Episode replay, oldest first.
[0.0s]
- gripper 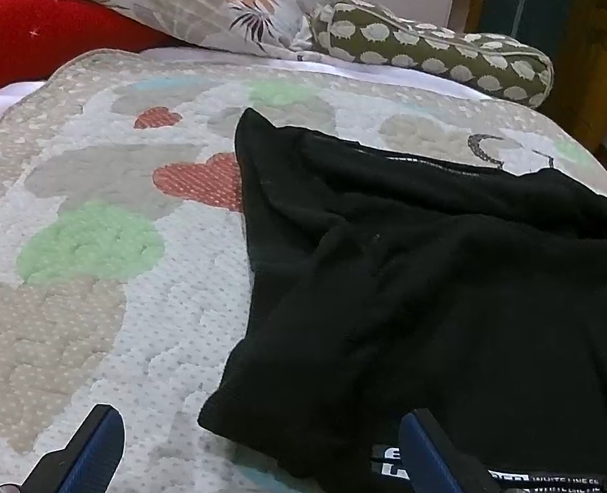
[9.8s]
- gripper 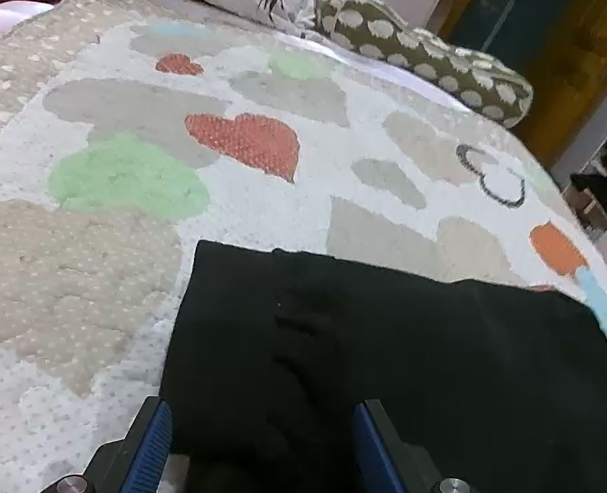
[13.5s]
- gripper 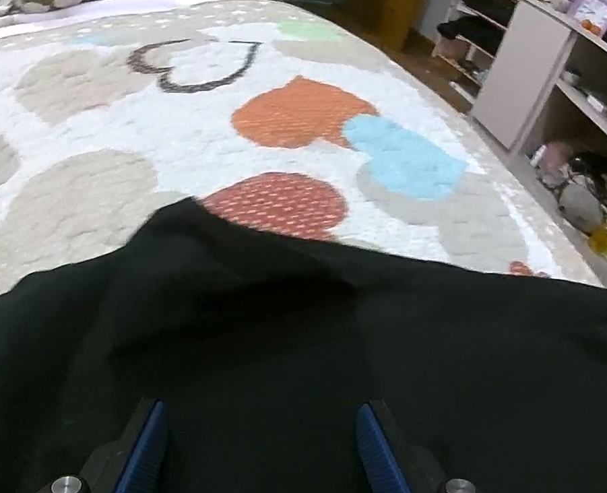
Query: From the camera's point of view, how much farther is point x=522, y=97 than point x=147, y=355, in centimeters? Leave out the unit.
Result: 122.2
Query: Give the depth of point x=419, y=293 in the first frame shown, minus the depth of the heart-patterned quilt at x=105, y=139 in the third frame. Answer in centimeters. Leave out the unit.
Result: -3.8
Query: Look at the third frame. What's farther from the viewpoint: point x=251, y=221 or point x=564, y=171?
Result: point x=564, y=171
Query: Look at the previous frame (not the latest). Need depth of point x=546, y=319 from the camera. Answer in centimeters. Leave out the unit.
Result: 25.0
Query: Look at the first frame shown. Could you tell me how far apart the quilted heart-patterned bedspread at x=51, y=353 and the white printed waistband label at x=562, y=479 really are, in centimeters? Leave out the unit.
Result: 26.1
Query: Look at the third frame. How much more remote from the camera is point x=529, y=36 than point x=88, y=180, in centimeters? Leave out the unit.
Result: 102.7
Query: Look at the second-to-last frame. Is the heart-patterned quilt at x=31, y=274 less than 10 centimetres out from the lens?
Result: No
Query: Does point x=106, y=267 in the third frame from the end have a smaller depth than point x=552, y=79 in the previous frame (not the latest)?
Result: Yes
